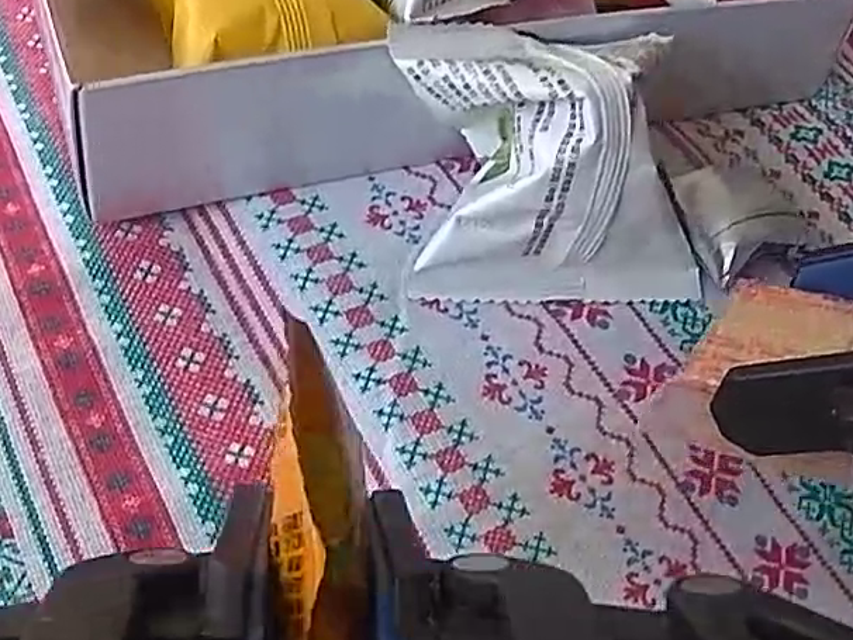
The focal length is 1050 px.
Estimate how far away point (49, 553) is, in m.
0.217
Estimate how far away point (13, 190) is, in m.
0.282
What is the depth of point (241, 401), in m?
0.246
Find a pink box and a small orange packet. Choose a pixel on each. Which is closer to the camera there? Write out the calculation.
Pink box: pixel (162, 138), depth ≈ 25.6 cm
Small orange packet: pixel (318, 505), depth ≈ 11.9 cm
Comparison: 11.9 < 25.6
Closer to the camera: small orange packet
